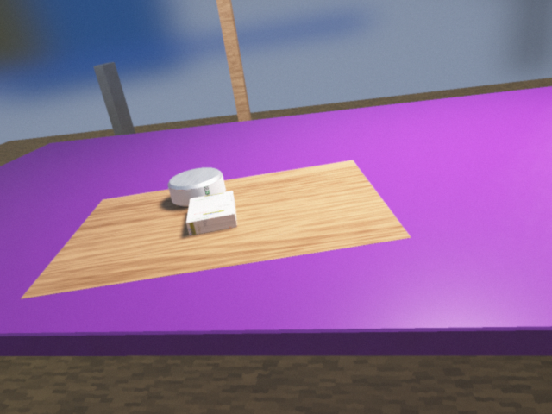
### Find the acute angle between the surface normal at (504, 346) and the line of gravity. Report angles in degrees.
90°

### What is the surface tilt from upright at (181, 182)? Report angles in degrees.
89°

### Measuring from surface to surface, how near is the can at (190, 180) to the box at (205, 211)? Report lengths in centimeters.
0.9 cm

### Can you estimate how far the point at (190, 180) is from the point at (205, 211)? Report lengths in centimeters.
9.7 cm

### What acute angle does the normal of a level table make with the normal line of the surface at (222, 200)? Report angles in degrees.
0°

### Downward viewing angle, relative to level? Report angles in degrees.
24°

